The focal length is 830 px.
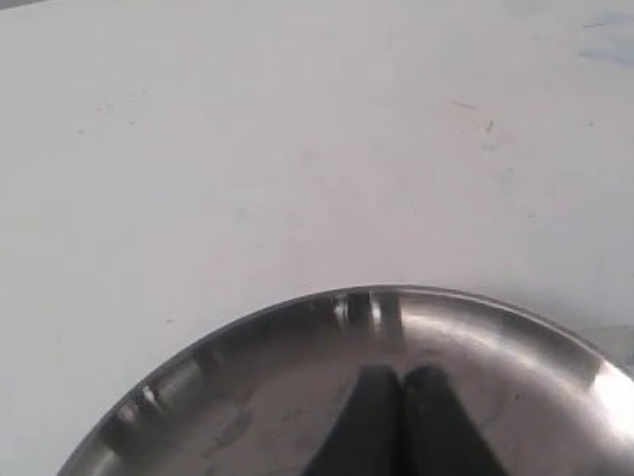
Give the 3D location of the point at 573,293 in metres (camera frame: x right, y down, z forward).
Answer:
(0.119, 0.026, 0.380)

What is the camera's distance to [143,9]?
23.33 inches

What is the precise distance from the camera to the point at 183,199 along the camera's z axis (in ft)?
1.49

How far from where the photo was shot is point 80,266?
427mm

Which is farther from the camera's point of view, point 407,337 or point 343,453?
point 407,337

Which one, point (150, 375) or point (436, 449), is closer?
point (436, 449)

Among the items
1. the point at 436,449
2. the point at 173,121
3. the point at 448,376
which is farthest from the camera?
the point at 173,121

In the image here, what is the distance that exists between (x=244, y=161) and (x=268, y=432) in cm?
17.4

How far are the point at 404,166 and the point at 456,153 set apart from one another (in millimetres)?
31

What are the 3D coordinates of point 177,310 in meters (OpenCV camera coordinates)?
(-0.065, 0.034, 0.400)

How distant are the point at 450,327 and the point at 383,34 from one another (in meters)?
0.24

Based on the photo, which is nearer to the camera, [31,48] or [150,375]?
[150,375]

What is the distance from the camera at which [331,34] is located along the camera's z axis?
547 millimetres

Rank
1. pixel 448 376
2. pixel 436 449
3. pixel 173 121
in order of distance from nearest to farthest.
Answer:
pixel 436 449 < pixel 448 376 < pixel 173 121

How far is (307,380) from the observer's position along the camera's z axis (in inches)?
14.22

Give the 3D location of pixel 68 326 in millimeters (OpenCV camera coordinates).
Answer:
(-114, 40, 402)

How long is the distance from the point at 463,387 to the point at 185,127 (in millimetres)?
239

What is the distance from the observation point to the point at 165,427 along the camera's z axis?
0.35 m

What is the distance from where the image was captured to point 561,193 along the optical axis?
42.5 centimetres

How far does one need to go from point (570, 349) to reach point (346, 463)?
0.28 m

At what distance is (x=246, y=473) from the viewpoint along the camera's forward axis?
337 mm

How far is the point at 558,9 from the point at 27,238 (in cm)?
35.7

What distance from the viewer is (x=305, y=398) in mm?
355
